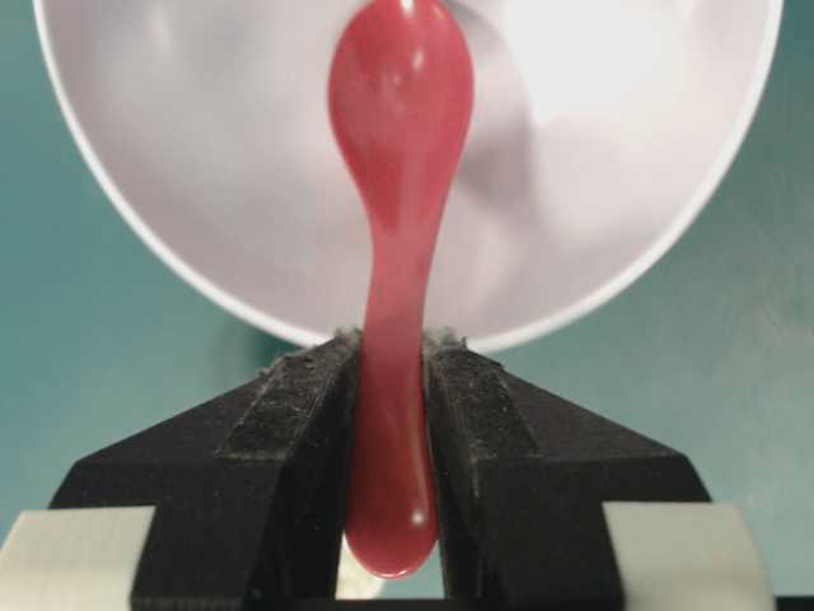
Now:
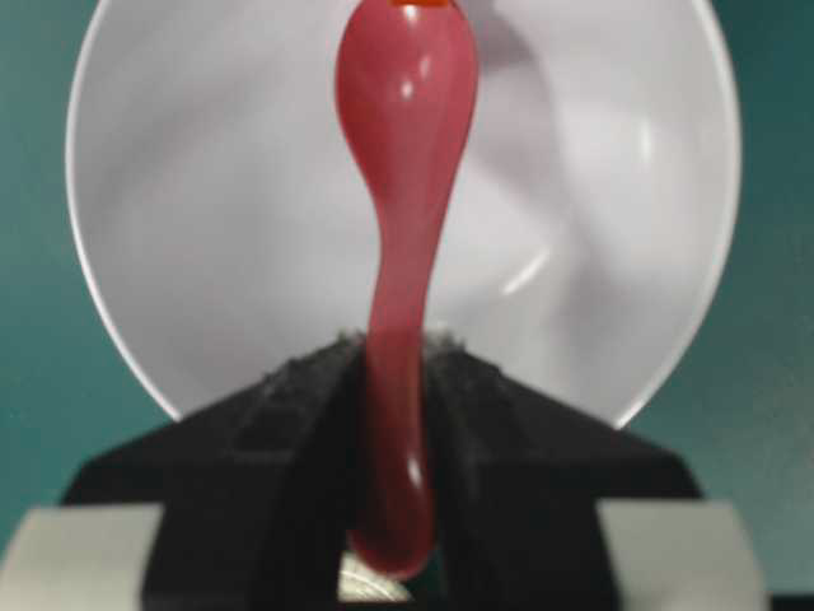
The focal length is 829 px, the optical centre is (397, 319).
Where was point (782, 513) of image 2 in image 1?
[739, 365]
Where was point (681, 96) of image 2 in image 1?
out of view
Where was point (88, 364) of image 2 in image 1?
[47, 176]
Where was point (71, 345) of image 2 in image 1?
[29, 154]
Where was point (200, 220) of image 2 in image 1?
[178, 34]
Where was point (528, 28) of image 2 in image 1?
out of view
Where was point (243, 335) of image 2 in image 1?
[225, 164]
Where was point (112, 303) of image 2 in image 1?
[88, 126]
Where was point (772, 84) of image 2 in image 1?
out of view
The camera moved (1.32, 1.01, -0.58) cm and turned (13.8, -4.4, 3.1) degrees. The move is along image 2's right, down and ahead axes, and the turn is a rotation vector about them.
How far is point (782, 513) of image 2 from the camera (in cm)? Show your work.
Same point in image 1: (739, 365)
Lens distortion: small
Without the rotation = (739, 365) rotated by (-13.8, 4.4, -3.1) degrees = (841, 555)
Disparity in x = 841 − 782 = 59 px
Pixels from centre = 841 − 397 = 444 px
Depth = (focal length × move right − pixels from centre × move ahead) / disparity = (829 × 1.32 − 444 × (-0.58)) / 59 = (1094.28 − (-257.52)) / 59 = 1351.8 / 59 = 22.9 cm
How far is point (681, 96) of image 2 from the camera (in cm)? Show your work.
Same point in image 1: out of view, so can't triangulate
Estimated depth ≈ 17.4 cm
